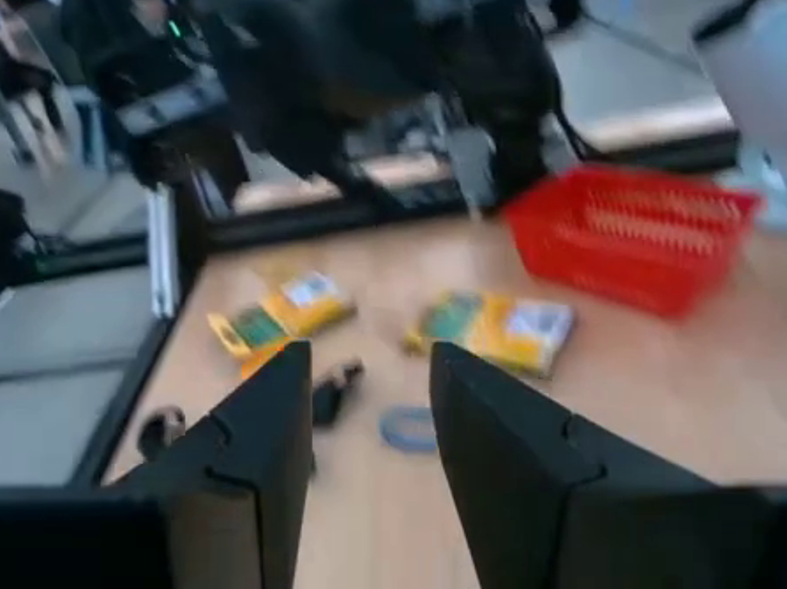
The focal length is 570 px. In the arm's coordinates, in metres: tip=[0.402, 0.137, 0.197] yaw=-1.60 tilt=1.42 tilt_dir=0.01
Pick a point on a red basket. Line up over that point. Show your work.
Red basket: pixel (634, 256)
Spot straight below the gripper: below the image
Offset right in the image ≈ 0.168 m
Offset up in the image ≈ 0.263 m
Image right, in the arm's axes = (cos(yaw), sin(yaw)) = (cos(-1.60), sin(-1.60)) = (-0.029, -1.000)
Image up, in the arm's axes = (-sin(yaw), cos(yaw)) = (1.000, -0.029)
Move = offset right × image right + offset up × image up = 0.168 × (-0.029, -1.000) + 0.263 × (1.000, -0.029) = (0.258, -0.176) m
Target = tip + move = (0.402, 0.137) + (0.258, -0.176) = (0.660, -0.039) m
Length of the move = √(0.258² + (-0.176)²) = 0.312 m
Lined up before moving (within 0.02 m)? 0.312 ≥ 0.02, so no
